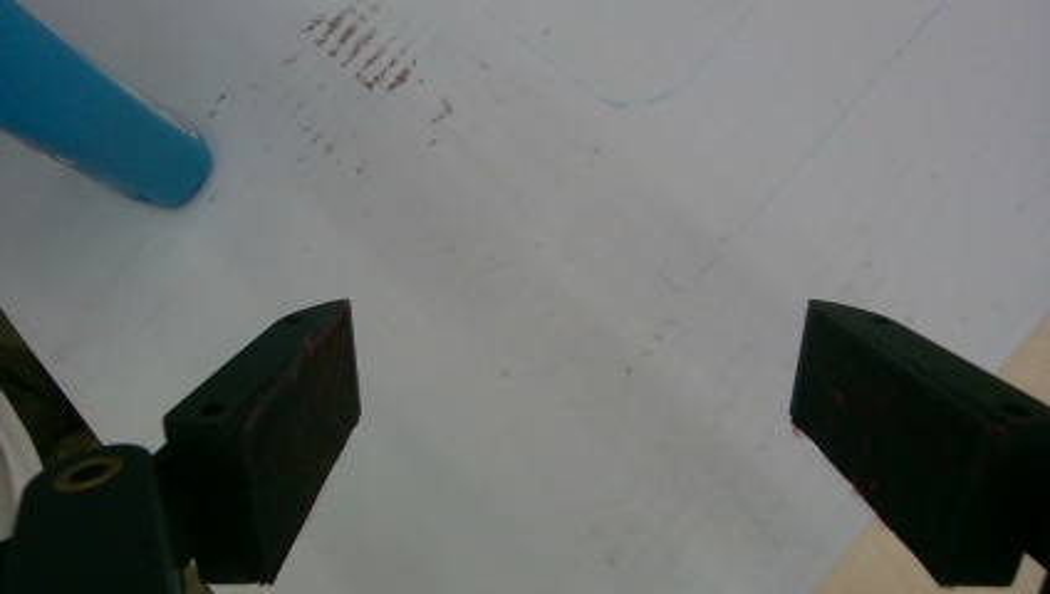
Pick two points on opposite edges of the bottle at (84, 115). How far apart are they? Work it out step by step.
Physical size ~ 3.7 cm
Endpoints: (54, 157), (111, 79)
Size in pixels = sqrt((111 - 54)**2 + (157 - 79)**2) = 97 px
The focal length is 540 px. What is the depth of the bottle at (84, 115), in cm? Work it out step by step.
Distance = focal length * physical size / size in pixels = 540 * 3.7 / 97 = 20.6 cm
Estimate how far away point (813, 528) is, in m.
0.21
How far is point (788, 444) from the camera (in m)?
0.22
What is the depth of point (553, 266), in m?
0.24
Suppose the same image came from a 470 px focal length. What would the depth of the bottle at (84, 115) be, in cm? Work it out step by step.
Distance = focal length * physical size / size in pixels = 470 * 3.7 / 97 = 17.9 cm
